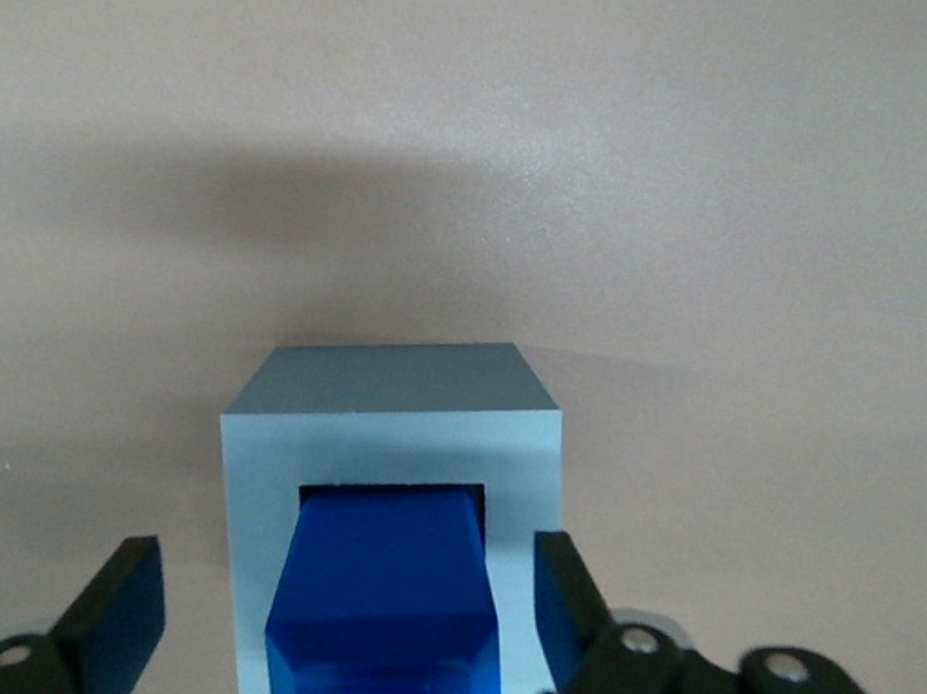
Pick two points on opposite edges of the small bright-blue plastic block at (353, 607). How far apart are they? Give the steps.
Actual span ≈ 4.3 cm
Edges: (272, 607), (494, 607)
Span in the image = 494 - 272 = 222 px
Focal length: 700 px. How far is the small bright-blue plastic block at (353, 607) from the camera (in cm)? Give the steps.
Distance = focal length * actual span / span in the image = 700 * 4.3 / 222 = 13.6 cm
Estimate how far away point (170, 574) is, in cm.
27.5
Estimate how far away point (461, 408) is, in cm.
18.4
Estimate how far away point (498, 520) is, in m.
0.185
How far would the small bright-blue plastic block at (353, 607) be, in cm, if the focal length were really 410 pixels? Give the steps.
Distance = focal length * actual span / span in the image = 410 * 4.3 / 222 = 7.9 cm
